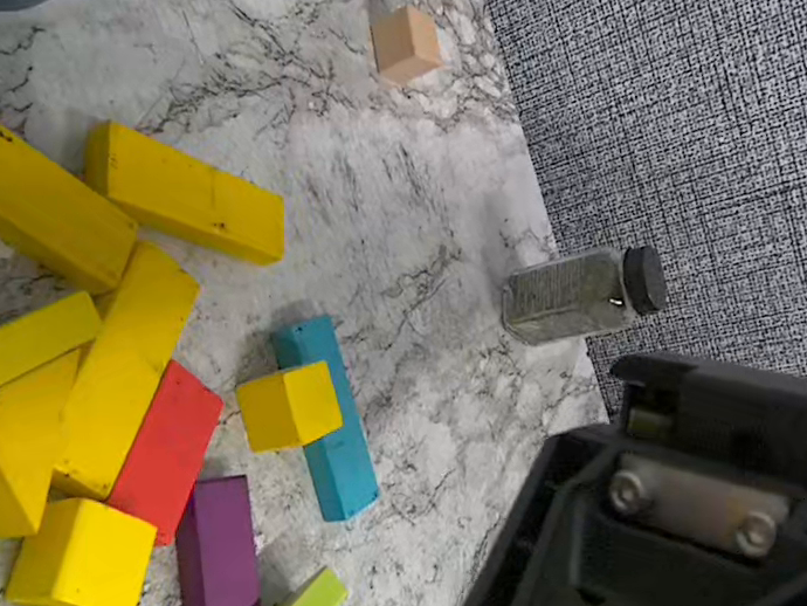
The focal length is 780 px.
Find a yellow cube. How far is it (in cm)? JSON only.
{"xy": [289, 406], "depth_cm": 32.4}
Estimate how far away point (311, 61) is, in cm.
41.8
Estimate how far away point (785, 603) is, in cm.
9.9
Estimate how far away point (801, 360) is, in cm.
70.0
